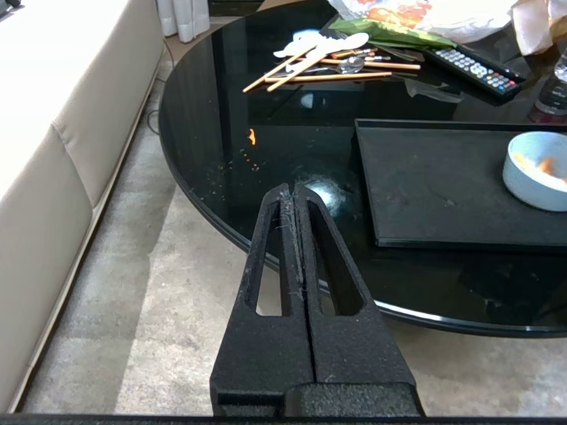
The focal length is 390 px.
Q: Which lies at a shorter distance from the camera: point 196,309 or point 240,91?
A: point 240,91
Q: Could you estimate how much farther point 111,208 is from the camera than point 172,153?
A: 0.517 m
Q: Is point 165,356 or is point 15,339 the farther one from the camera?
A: point 165,356
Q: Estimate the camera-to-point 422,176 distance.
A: 0.562 m
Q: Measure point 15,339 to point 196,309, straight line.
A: 0.376 m
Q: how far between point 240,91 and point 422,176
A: 0.368 m
